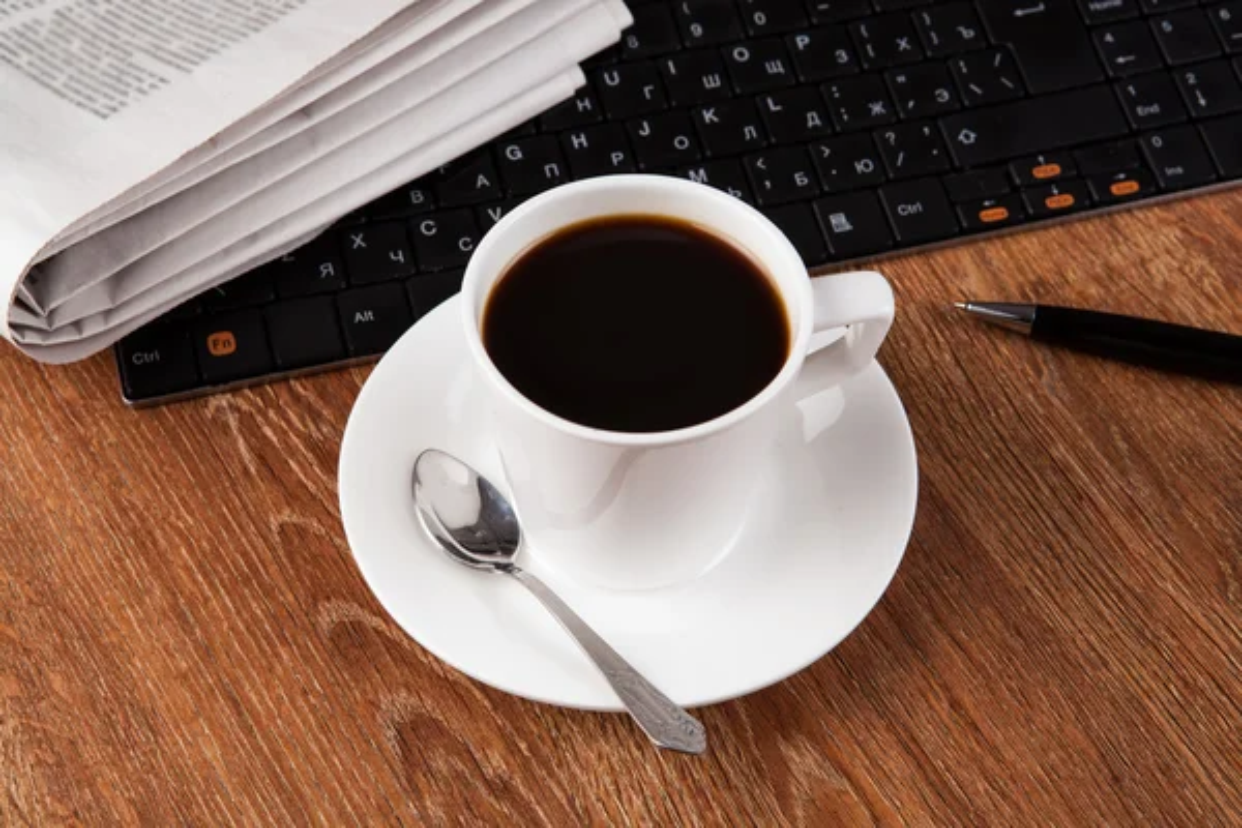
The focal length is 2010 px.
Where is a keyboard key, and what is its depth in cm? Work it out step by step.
Pixel: (1033, 125)
Endpoints: (947, 139), (1120, 110)
Apparent size = √((1120 − 947)² + (139 − 110)²) = 175 px
Physical size ≈ 5.2 cm
Distance = focal length × physical size / apparent size = 2010 × 5.2 / 175 = 59.7 cm
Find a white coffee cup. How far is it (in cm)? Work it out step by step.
Pixel: (665, 470)
Endpoints: (562, 574), (760, 214)
Apparent size = √((760 − 562)² + (574 − 214)²) = 411 px
Physical size ≈ 9.8 cm
Distance = focal length × physical size / apparent size = 2010 × 9.8 / 411 = 47.9 cm
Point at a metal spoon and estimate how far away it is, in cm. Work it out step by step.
Pixel: (497, 547)
Endpoints: (415, 462), (696, 752)
Apparent size = √((696 − 415)² + (752 − 462)²) = 404 px
Physical size ≈ 10.0 cm
Distance = focal length × physical size / apparent size = 2010 × 10.0 / 404 = 49.8 cm
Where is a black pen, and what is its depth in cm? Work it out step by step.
Pixel: (1120, 338)
Endpoints: (955, 305), (1240, 361)
Apparent size = √((1240 − 955)² + (361 − 305)²) = 290 px
Physical size ≈ 7.9 cm
Distance = focal length × physical size / apparent size = 2010 × 7.9 / 290 = 54.8 cm
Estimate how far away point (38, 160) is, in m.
0.538
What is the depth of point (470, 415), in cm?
52.3
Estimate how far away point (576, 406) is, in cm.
46.4
